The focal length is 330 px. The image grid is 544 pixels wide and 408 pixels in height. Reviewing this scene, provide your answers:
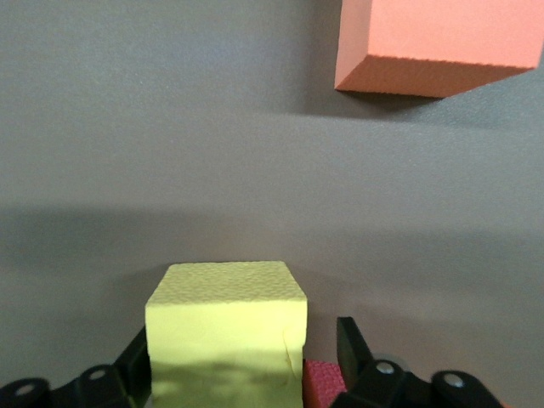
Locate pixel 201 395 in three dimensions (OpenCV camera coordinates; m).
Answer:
(-0.028, 0.073, 0.124)

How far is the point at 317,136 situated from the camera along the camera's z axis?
173 millimetres

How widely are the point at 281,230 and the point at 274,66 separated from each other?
0.086 m

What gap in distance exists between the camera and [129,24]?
0.539 ft

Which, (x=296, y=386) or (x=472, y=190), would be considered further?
(x=472, y=190)

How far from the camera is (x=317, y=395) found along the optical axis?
155 mm

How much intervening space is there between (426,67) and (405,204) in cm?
7.8

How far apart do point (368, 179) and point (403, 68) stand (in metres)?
0.065

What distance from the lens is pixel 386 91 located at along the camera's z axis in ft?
0.533

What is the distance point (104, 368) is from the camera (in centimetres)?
10.9

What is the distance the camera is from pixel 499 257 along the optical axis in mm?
182

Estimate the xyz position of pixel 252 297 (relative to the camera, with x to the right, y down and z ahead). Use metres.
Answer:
(-0.008, 0.035, 0.124)

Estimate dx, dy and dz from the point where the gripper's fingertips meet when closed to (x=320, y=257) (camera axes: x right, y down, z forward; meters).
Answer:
(0.036, -0.031, 0.018)

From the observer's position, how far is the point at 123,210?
0.580 ft

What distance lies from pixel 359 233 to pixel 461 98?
8.9cm

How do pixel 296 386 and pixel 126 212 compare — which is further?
pixel 126 212

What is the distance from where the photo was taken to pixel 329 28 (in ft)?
0.542

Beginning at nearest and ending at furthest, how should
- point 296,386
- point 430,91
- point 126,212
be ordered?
point 296,386, point 430,91, point 126,212

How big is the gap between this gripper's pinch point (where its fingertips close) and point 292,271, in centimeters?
3.6

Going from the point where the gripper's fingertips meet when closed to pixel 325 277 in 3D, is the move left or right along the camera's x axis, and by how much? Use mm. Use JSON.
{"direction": "right", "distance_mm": 40}

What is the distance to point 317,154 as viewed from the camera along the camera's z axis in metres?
0.174

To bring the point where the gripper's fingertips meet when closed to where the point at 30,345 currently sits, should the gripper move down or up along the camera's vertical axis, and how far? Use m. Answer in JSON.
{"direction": "down", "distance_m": 0.021}

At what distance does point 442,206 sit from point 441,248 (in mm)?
24

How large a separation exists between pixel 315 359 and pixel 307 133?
0.421 ft

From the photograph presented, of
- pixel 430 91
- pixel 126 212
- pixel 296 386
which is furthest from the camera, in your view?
pixel 126 212

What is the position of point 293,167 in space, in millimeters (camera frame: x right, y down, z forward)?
(10, -20, 175)
